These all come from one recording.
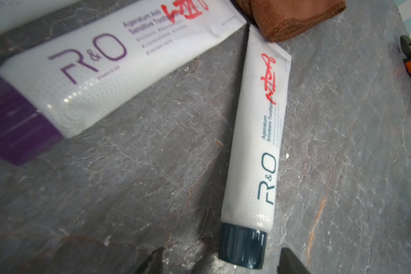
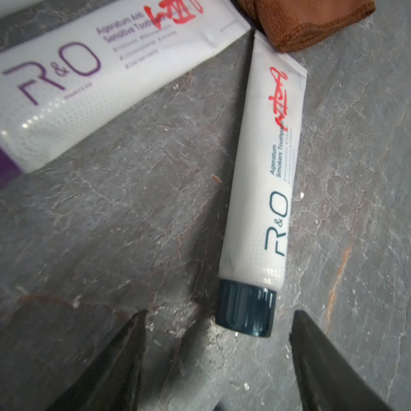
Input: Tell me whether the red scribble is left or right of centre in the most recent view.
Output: Right.
